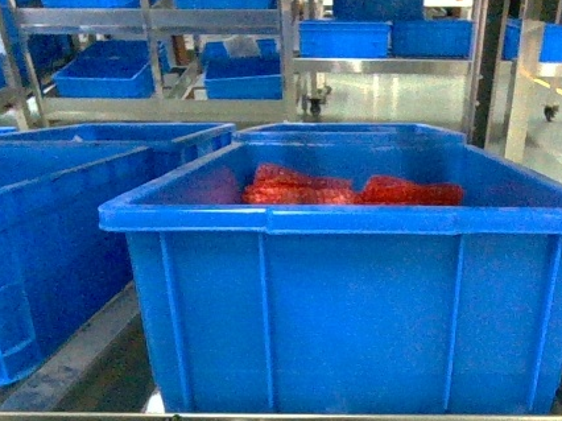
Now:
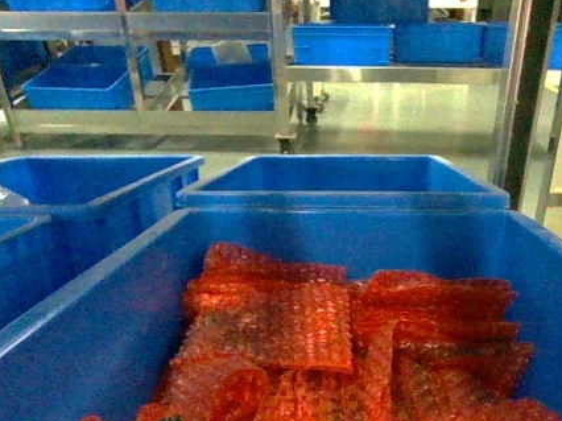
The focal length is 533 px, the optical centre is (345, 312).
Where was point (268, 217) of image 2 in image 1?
[298, 148]
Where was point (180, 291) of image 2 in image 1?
[239, 192]
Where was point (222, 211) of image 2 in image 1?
[266, 144]
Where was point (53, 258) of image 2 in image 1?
[149, 175]
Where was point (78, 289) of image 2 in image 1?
[200, 162]
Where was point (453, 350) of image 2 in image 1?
hidden
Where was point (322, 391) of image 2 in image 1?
hidden
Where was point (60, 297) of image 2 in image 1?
[193, 163]
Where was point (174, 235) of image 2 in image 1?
[238, 153]
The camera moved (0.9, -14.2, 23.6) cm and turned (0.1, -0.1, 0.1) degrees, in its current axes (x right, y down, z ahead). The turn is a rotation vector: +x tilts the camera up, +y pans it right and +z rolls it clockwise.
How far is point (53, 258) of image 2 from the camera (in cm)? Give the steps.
In image 1: (149, 175)
Lens distortion: small
With the camera's turn undone = (149, 175) rotated by (-0.1, 0.1, -0.1) degrees = (150, 176)
Shift in x = 150 - 53 = 97 px
Pixels from centre = 150 - 345 = -195 px
Depth = (focal length × move right - pixels from centre × move ahead) / shift = (533 × 0.9 - (-195) × 23.6) / 97 = (479.7 - (-4602)) / 97 = 5081.7 / 97 = 52.4 cm
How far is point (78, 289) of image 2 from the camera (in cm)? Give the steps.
In image 1: (200, 162)
Lens distortion: small
With the camera's turn undone = (200, 162) rotated by (-0.1, 0.1, -0.1) degrees = (201, 163)
Shift in y = 163 - 289 = -126 px
Pixels from centre = 163 - 312 = -149 px
Depth = (focal length × move down - pixels from centre × move ahead) / shift = (533 × (-14.2) - (-149) × 23.6) / (-126) = (-7568.6 - (-3516.4)) / (-126) = -4052.2 / (-126) = 32.2 cm
